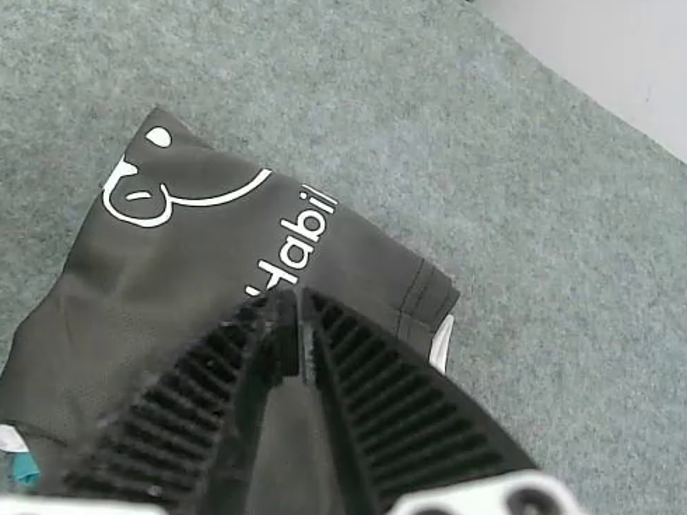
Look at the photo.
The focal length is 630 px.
[request] If you stretched a string from the folded dark shirt at (108,312) straight to point (409,220), how long would it be?
[reply] ~0.196 m.
[request] Along the viewing direction, how far away is the folded dark shirt at (108,312)?
[reply] ~0.237 m.
[request] What depth would a depth sensor at the camera report for point (223,284)?
[reply] ~0.273 m.
[request] Guess how far point (274,441) is from the lens.
[reply] ~0.266 m.
[request] Tell me the distance from the camera to point (372,462).
[reply] ~0.089 m.
